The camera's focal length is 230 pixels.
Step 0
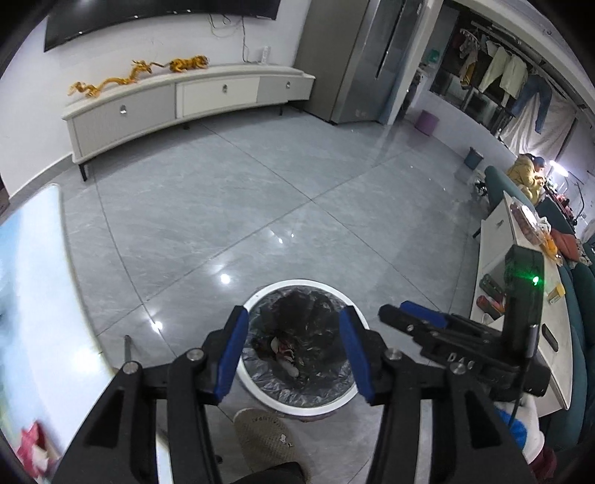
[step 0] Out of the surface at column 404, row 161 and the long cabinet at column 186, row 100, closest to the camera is the long cabinet at column 186, row 100.
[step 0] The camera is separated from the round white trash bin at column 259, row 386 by 30.6 cm.
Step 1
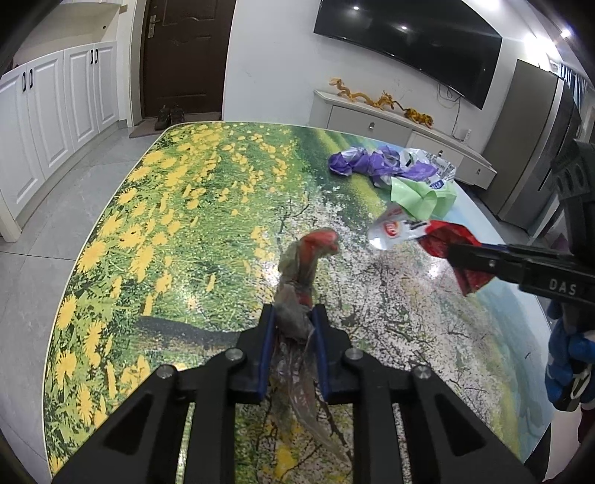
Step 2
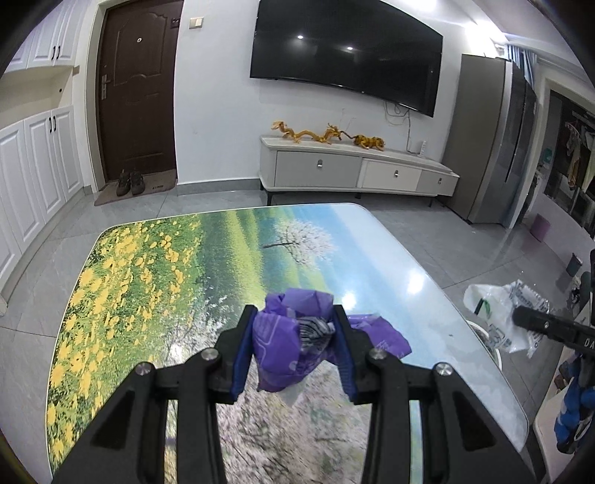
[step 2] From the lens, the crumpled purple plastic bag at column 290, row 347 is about 8.7 cm away.
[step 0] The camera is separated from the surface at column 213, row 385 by 6.8 cm.
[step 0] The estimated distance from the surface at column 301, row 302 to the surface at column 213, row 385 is 35.7 cm.
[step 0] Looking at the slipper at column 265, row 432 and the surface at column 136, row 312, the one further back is the surface at column 136, row 312.
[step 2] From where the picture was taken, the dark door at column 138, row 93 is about 133.5 cm away.
